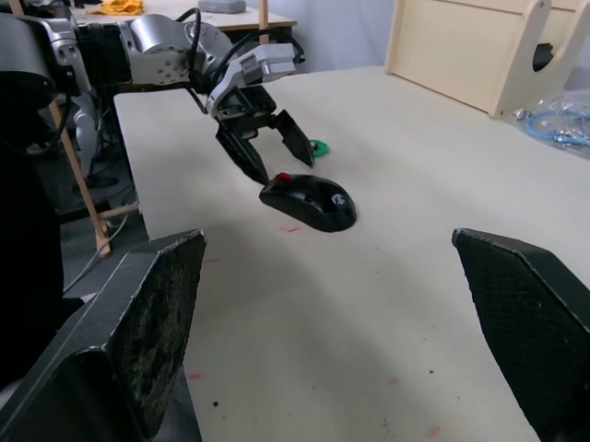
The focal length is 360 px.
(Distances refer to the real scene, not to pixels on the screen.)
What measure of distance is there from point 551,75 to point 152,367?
78.3 centimetres

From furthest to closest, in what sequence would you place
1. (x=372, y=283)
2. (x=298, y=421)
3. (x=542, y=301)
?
(x=372, y=283)
(x=298, y=421)
(x=542, y=301)

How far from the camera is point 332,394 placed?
0.225m

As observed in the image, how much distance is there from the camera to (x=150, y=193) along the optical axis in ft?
1.320

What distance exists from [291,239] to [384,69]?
2.149ft

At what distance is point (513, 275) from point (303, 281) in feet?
0.775

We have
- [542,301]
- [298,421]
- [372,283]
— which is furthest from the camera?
[372,283]

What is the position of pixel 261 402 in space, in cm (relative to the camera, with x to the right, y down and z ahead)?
(-2.1, 11.5, 22.1)

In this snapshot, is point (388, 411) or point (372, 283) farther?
point (372, 283)

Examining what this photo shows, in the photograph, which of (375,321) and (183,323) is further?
(375,321)

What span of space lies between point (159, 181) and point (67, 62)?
153 millimetres

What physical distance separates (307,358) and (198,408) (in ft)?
0.247

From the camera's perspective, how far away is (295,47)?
0.333m

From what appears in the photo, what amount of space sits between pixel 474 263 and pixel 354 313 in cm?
19.5

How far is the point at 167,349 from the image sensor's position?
2.91 inches

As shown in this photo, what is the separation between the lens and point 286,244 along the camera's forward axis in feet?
1.125

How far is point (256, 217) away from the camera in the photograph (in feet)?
1.227

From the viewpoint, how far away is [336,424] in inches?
8.29

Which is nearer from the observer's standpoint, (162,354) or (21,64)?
(162,354)

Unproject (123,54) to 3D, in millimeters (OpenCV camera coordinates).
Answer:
(-161, -151, 335)

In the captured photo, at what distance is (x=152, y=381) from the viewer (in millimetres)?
67

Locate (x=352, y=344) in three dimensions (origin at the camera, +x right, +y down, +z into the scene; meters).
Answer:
(0.040, 0.091, 0.255)

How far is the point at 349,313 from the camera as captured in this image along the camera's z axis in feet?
0.909
